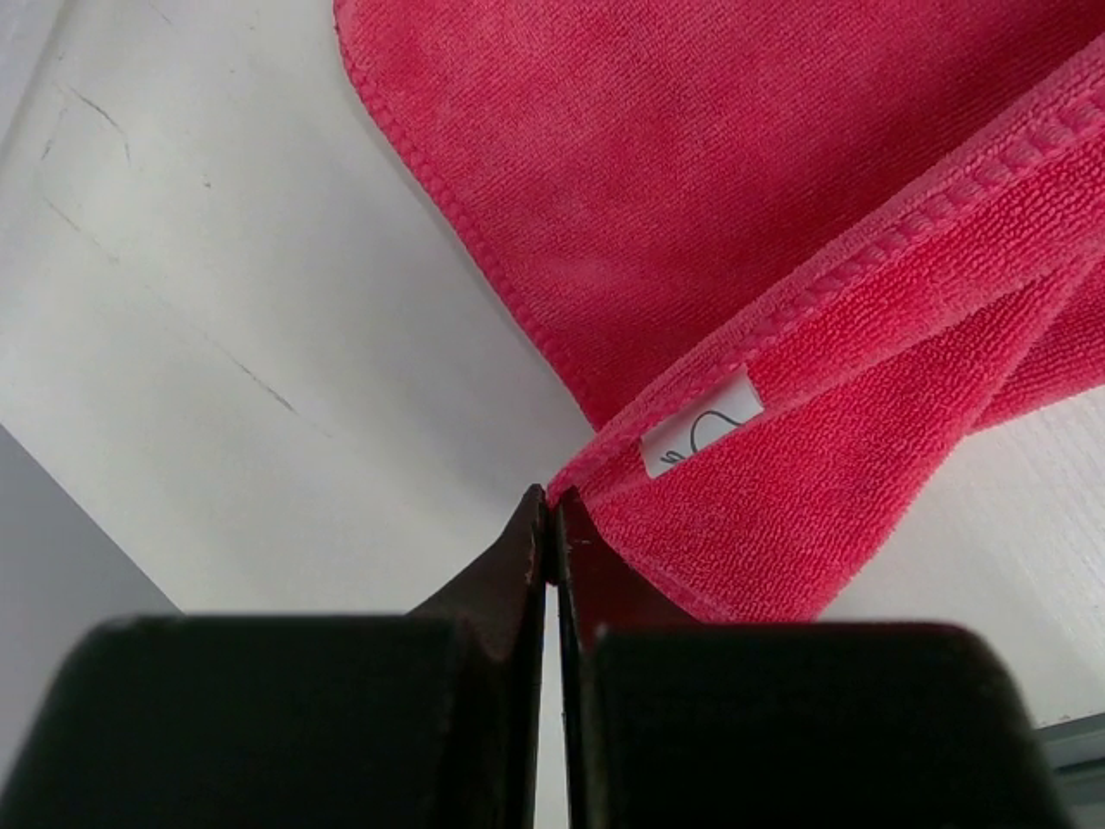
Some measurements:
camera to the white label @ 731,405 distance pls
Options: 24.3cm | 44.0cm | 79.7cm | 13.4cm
13.4cm

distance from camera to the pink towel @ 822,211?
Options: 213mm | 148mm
148mm

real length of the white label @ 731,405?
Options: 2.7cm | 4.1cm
2.7cm

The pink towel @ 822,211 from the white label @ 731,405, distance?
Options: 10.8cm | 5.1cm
5.1cm

